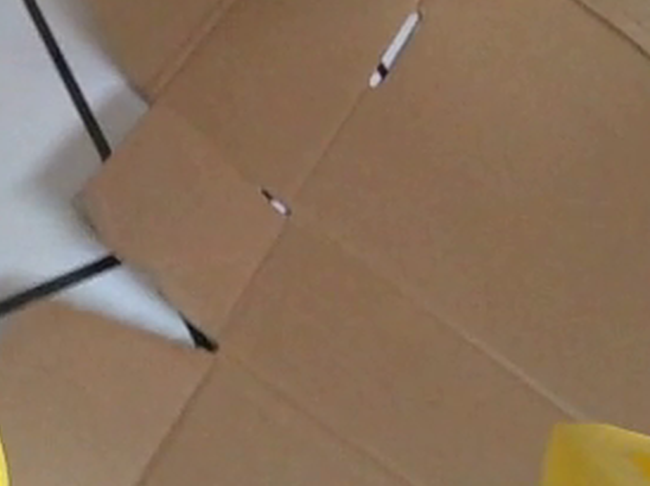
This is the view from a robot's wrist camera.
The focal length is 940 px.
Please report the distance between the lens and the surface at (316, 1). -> ~31 cm
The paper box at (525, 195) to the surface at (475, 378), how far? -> ~7 cm
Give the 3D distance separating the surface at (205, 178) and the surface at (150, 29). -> ~5 cm
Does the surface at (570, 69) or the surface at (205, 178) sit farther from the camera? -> the surface at (570, 69)
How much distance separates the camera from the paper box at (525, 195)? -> ~31 cm
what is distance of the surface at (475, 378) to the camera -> ~28 cm
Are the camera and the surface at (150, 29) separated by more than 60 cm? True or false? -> false
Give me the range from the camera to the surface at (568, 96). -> ~34 cm
